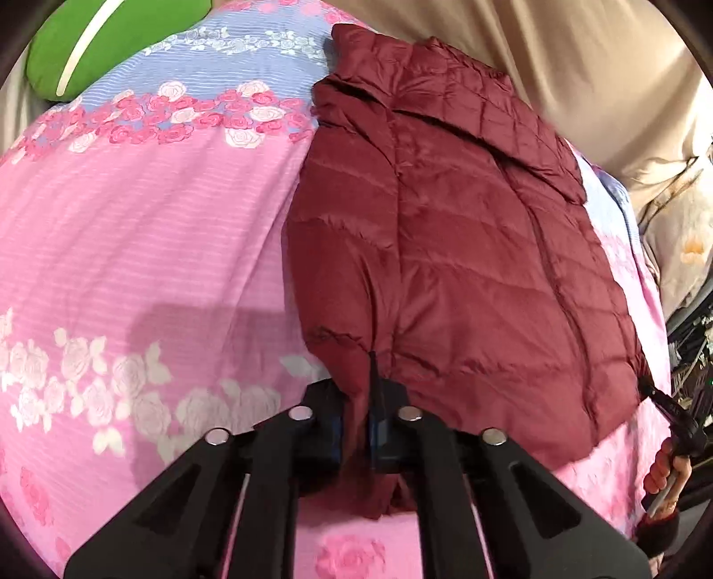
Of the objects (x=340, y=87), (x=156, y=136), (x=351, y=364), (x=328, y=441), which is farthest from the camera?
(x=340, y=87)

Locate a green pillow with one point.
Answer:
(111, 40)

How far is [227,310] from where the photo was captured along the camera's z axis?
0.121 meters

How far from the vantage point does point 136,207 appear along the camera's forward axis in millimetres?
138

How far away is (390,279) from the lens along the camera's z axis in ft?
0.425

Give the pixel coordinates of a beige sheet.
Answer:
(556, 53)

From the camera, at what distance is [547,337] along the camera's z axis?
15.0 cm

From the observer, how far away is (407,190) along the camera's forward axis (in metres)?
0.181

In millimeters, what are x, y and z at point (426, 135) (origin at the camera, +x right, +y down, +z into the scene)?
(71, -160, 237)

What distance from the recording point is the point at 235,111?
0.211 m

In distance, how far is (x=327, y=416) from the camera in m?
0.077

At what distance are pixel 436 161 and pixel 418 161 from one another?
0.068 feet

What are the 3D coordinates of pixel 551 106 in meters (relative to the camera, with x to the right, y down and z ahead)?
(0.460, -0.441, 0.404)

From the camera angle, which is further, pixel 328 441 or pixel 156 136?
pixel 156 136

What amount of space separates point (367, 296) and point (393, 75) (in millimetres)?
309

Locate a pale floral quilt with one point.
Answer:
(682,214)

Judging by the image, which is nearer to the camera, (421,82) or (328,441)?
(328,441)

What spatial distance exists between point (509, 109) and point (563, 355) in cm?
39.3

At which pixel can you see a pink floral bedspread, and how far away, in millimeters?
[156,249], 131 millimeters

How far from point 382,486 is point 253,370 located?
0.072 metres

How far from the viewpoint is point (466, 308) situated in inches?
5.42
